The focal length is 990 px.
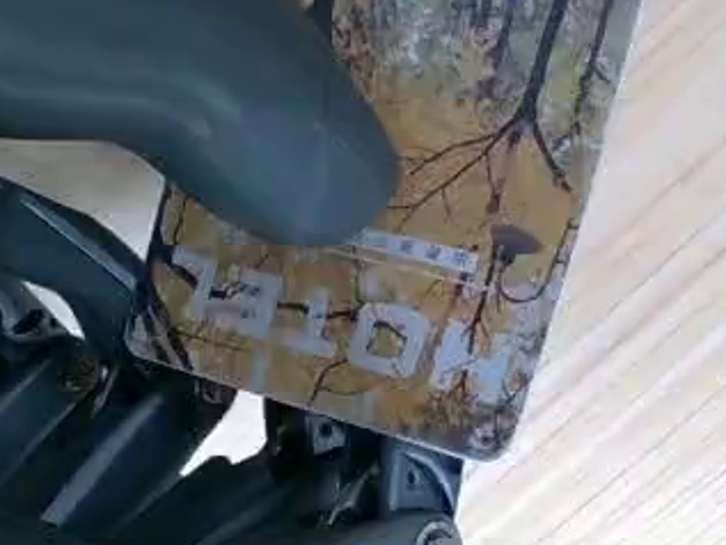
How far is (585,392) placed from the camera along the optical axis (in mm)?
187

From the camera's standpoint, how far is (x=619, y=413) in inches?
7.47

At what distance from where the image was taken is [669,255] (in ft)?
0.567

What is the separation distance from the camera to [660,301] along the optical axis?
0.178 m

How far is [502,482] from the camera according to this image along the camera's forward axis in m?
0.196

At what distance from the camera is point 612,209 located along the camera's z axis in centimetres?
16.7

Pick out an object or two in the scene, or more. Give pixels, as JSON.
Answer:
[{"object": "card", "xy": [422, 88]}]

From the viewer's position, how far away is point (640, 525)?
0.207m

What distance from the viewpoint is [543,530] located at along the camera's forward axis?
0.669 ft
